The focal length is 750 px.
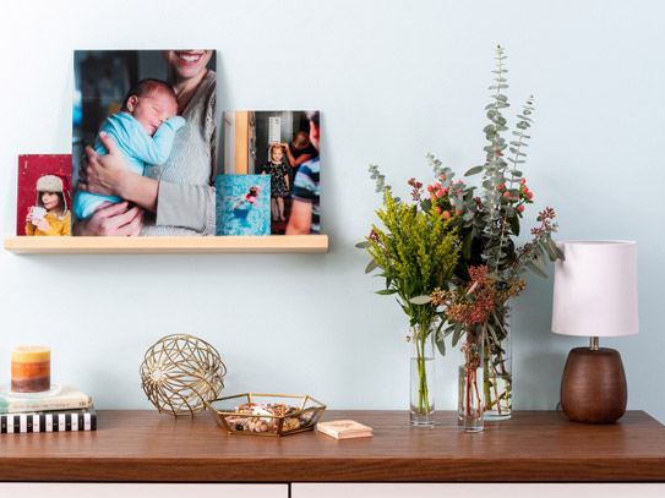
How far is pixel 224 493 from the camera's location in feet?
5.18

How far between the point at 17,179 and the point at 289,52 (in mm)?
805

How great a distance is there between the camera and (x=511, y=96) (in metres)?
2.03

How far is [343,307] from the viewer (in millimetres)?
2045

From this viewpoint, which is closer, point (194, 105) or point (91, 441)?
point (91, 441)

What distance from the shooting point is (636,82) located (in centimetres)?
205

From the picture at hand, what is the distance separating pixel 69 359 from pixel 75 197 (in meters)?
0.44

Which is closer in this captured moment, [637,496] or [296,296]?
[637,496]

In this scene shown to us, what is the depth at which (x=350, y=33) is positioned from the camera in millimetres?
2035

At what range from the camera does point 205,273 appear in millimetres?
2040

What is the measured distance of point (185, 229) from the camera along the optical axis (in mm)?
1970

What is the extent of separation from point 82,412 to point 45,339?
0.33 meters

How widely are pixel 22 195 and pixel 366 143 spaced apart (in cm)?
93

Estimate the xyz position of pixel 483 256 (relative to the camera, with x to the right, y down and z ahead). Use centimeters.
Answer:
(38, 2, 188)

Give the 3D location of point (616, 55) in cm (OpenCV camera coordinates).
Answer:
(77, -53, 204)

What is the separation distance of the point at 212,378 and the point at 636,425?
1.07 m

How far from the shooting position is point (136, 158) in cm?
199

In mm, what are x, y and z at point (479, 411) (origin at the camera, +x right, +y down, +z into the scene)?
(349, 387, 1780)

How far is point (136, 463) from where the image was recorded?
156cm

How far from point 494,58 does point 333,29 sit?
1.44ft

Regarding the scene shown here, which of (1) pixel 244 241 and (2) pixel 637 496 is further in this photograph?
(1) pixel 244 241
